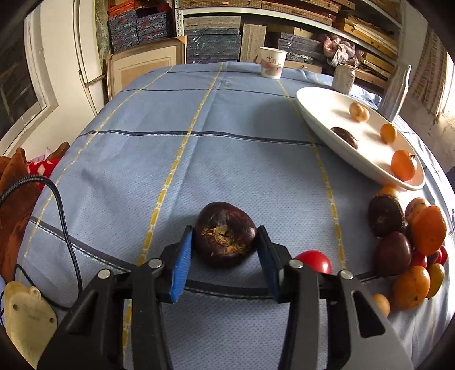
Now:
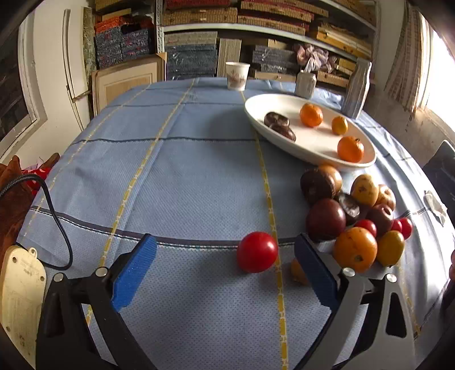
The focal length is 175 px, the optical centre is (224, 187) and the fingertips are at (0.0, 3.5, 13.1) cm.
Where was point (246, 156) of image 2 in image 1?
[305, 165]
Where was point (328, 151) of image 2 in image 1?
[383, 164]
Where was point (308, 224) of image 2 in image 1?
[377, 259]
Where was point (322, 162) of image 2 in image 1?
[386, 182]
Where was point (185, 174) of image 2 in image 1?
[235, 189]
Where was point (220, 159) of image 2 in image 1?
[275, 168]
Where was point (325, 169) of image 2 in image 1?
[393, 192]
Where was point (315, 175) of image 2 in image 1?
[387, 202]
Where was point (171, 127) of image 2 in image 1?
[205, 119]
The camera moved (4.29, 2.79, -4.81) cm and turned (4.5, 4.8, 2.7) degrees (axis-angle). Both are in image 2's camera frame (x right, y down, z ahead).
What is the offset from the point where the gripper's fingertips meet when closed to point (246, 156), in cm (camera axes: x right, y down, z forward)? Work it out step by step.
Match in image 1: (305, 165)
Lens distortion: too large to triangulate
Depth by eye ≈ 23.1 cm
Right of the camera = (x - centre x) · depth / focal length = (246 - 224) · 23.1 / 175 = 2.9 cm
Down from the camera = (y - centre y) · depth / focal length = (156 - 187) · 23.1 / 175 = -4.1 cm
Offset = (right, down, depth) - fingertips = (2.9, -4.1, 23.1) - (0.0, 3.5, 13.1) = (2.9, -7.6, 10.0) cm
Would the fingertips close on that exact spot? no
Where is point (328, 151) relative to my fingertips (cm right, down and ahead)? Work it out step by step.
Match in image 1: (383, 164)
Lens distortion: too large to triangulate
Depth by eye ≈ 24.3 cm
Right of the camera ≈ 16.6 cm
Down from the camera ≈ -5.8 cm
Offset = (right, down, depth) - fingertips = (16.6, -5.8, 24.3) - (0.0, 3.5, 13.1) = (16.6, -9.3, 11.2) cm
Would the fingertips close on that exact spot? no
